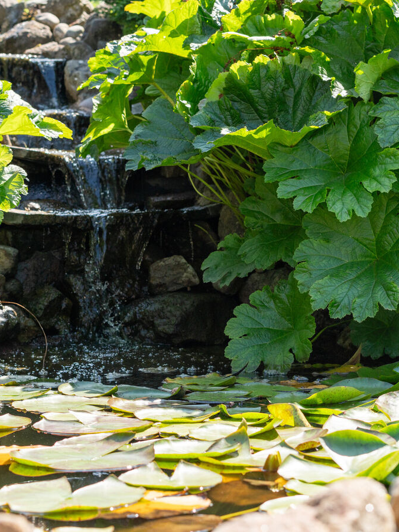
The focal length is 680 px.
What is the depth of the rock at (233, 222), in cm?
405.5
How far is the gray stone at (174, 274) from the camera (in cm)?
426.2
